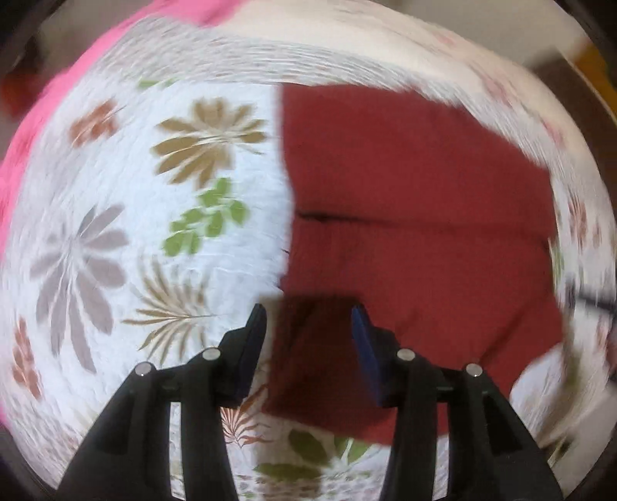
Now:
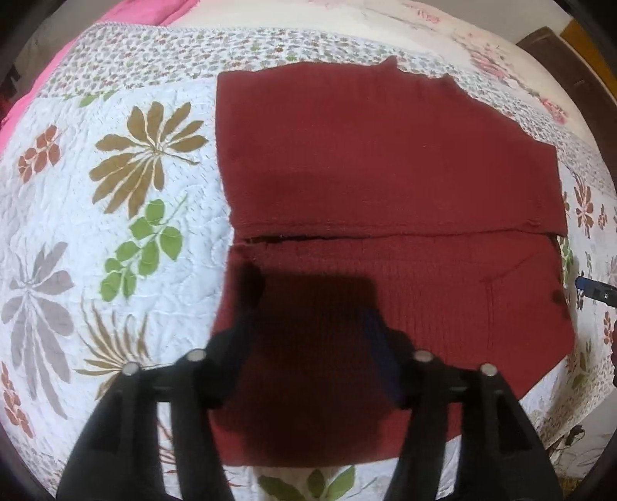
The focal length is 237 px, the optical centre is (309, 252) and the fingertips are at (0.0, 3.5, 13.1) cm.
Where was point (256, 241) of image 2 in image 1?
[312, 219]
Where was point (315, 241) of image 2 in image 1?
[356, 226]
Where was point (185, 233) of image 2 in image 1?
[251, 207]
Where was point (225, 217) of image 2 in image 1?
[286, 199]
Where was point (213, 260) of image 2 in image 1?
[273, 231]
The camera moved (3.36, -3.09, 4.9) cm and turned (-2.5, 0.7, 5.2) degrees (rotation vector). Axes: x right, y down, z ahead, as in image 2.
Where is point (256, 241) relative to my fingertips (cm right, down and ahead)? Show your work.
Same point in image 1: (312, 219)
Lens distortion: small
Corrected for the turn = (312, 219) rotated by (2.5, -0.7, -5.2) degrees = (306, 208)
Shift in x = 306 - 256 = 50 px
Pixels from centre = 306 - 309 = -3 px
Depth = (focal length × move right - pixels from centre × move ahead) / shift = (237 × 3.36 - (-3) × 4.9) / 50 = (796.32 - (-14.7)) / 50 = 811.02 / 50 = 16.2 cm
Right of the camera = (x - centre x) × depth / focal length = (256 - 309) × 16.2 / 237 = -3.6 cm
Down from the camera = (y - centre y) × depth / focal length = (241 - 252) × 16.2 / 237 = -0.8 cm
From the fingertips = (right, down, depth) - fingertips = (-3.6, -0.8, 16.2) - (0.0, 3.5, 13.1) = (-3.6, -4.3, 3.1) cm
If I closed now, would that point be between the fingertips? no
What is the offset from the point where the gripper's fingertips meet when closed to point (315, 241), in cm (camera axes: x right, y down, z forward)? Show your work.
Same point in image 1: (356, 226)
Lens distortion: small
Corrected for the turn = (356, 226) rotated by (2.5, -0.7, -5.2) degrees = (350, 212)
Shift in x = 350 - 315 = 35 px
Pixels from centre = 350 - 309 = 41 px
Depth = (focal length × move right - pixels from centre × move ahead) / shift = (237 × 3.36 - 41 × 4.9) / 35 = (796.32 - 200.9) / 35 = 595.42 / 35 = 17.0 cm
Right of the camera = (x - centre x) × depth / focal length = (315 - 309) × 17.0 / 237 = 0.4 cm
Down from the camera = (y - centre y) × depth / focal length = (241 - 252) × 17.0 / 237 = -0.8 cm
From the fingertips = (right, down, depth) - fingertips = (0.4, -0.8, 17.0) - (0.0, 3.5, 13.1) = (0.4, -4.3, 3.9) cm
If I closed now, would that point be between the fingertips? no
